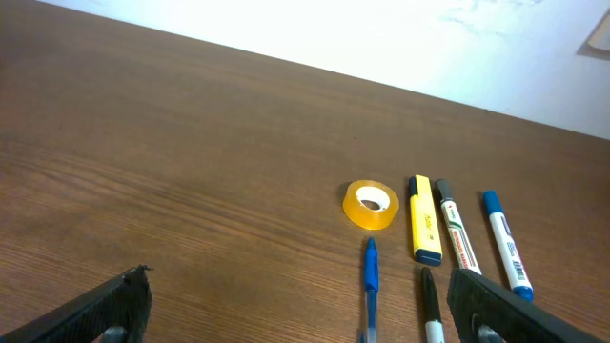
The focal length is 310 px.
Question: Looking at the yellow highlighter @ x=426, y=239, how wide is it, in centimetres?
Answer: 2.6 cm

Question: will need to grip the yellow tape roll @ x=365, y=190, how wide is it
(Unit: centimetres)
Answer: 5.3 cm

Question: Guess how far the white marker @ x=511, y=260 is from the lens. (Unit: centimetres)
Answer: 29.1 cm

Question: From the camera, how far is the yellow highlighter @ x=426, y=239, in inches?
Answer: 11.6 in

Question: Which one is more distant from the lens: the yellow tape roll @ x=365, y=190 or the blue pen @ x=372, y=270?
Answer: The yellow tape roll

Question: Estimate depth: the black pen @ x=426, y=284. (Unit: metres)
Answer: 0.267 m

